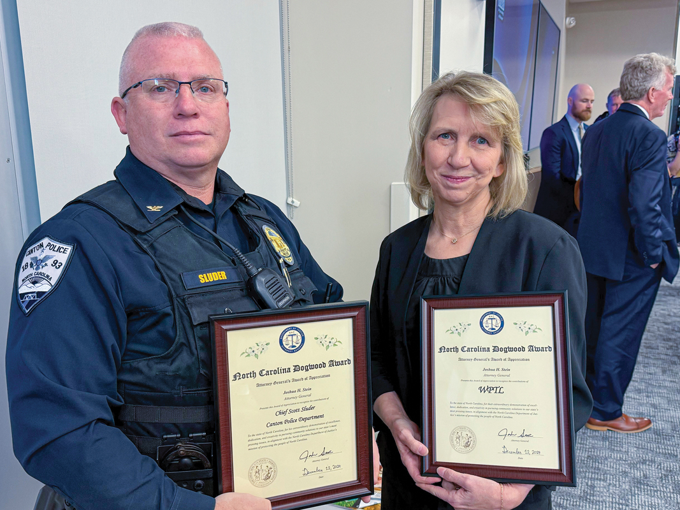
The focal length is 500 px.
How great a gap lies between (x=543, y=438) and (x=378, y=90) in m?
1.79

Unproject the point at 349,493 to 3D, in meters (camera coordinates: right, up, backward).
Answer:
(0.02, -0.46, -0.96)

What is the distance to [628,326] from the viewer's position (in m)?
2.71

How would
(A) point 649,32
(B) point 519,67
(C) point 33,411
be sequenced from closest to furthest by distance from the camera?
1. (C) point 33,411
2. (B) point 519,67
3. (A) point 649,32

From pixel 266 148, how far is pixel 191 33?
4.26 feet

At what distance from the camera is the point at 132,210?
0.96 m

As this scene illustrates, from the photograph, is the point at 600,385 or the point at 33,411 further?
the point at 600,385

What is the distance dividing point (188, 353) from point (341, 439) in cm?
34

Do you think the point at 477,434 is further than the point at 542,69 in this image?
No

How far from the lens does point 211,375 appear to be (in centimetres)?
94

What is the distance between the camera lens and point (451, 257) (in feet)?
3.88

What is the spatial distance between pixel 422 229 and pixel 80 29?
1.08 metres

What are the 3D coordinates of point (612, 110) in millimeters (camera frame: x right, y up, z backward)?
(2653, 1405, -4950)

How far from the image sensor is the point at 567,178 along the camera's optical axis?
4.29 m

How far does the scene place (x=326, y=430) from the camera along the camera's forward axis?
3.12 ft

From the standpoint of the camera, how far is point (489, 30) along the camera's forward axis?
287 cm

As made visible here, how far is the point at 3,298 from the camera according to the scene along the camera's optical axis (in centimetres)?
121

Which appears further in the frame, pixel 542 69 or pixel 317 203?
pixel 542 69

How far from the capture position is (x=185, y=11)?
1.78m

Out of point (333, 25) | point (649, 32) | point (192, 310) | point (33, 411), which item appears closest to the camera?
point (33, 411)

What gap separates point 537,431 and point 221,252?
0.71 metres

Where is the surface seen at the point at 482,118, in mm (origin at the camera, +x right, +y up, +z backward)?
(320, 306, -1133)

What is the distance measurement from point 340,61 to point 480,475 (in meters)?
1.98
